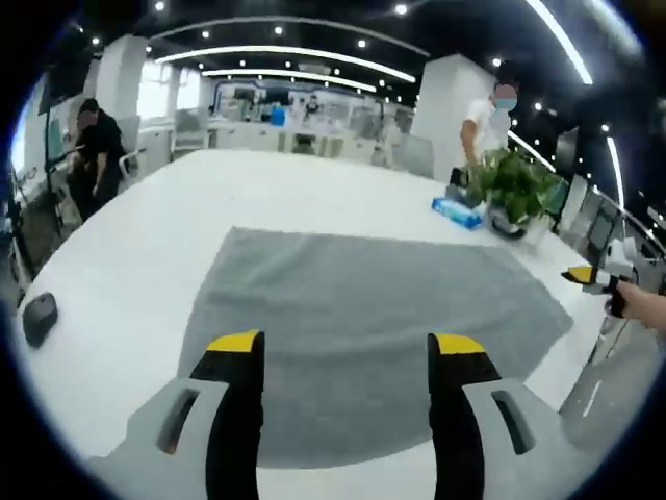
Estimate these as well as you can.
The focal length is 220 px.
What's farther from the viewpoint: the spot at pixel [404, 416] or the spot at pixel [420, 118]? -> spot at pixel [420, 118]
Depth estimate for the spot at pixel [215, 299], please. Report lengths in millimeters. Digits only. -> 222
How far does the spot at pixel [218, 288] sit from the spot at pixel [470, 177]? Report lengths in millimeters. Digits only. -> 808
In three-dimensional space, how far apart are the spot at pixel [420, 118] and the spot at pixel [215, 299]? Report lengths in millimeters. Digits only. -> 4438
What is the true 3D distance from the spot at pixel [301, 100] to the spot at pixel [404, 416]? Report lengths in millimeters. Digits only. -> 6230
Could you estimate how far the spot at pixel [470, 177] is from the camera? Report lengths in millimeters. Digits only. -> 674
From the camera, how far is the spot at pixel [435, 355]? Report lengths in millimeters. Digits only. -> 85
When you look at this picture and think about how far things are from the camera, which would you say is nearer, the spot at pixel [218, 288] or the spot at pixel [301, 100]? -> spot at pixel [218, 288]
